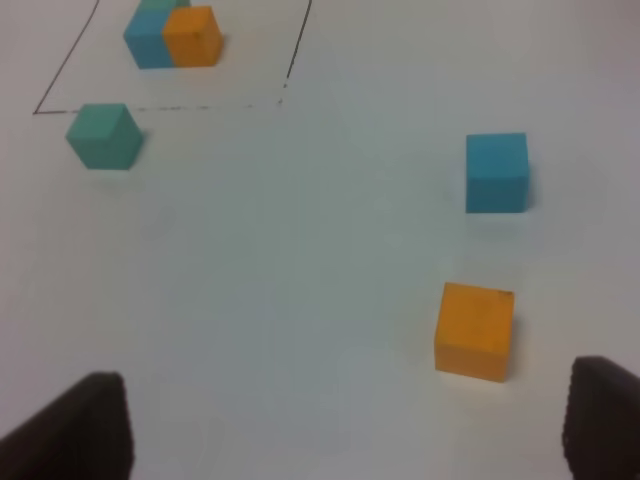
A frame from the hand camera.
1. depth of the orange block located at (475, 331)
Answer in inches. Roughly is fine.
14 inches
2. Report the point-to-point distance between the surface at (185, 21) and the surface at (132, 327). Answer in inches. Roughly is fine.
12 inches
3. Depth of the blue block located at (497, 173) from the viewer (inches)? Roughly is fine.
16 inches
